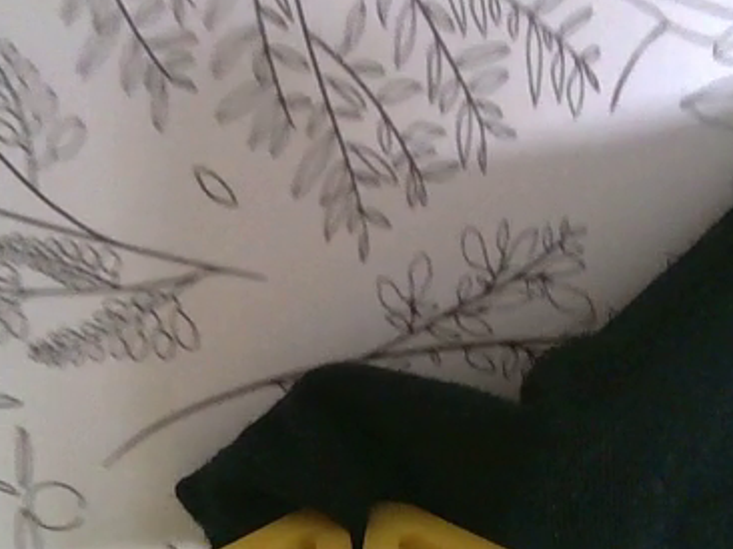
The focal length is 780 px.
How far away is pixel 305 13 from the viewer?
0.087 meters

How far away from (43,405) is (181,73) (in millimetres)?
42

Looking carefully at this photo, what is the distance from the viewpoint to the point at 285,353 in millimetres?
95

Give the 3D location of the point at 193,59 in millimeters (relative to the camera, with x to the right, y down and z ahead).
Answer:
(-19, -24, 86)

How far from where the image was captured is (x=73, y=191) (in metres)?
0.087

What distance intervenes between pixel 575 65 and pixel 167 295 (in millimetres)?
56

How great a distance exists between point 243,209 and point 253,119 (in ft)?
0.034

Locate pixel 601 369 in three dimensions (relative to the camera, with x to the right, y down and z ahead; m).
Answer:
(0.030, 0.012, 0.100)

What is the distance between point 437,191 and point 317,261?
0.055ft

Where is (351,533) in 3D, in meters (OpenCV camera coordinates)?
(-0.002, 0.027, 0.083)

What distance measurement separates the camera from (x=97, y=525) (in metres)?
0.096

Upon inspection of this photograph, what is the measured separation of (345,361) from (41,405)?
0.037m

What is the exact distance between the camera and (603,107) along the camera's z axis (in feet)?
0.314

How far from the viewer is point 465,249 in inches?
3.80

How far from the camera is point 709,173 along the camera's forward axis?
0.100 meters

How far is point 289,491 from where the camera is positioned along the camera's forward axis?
3.62 inches

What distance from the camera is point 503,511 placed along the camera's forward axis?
0.314 ft
